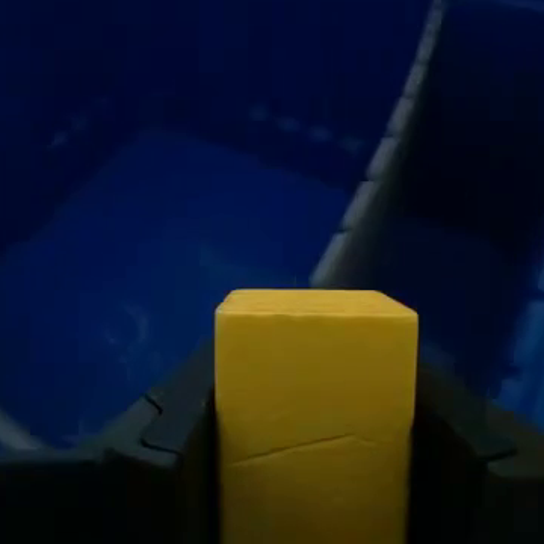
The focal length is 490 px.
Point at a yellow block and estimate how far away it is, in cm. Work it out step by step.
Pixel: (316, 384)
Endpoints: (216, 416), (413, 416)
Apparent size = 413 - 216 = 197 px
Real size ~ 3.0 cm
Depth = focal length * real size / apparent size = 490 * 3.0 / 197 = 7.5 cm
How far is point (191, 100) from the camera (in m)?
0.47
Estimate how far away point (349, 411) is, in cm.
7.4
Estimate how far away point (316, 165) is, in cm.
44.2
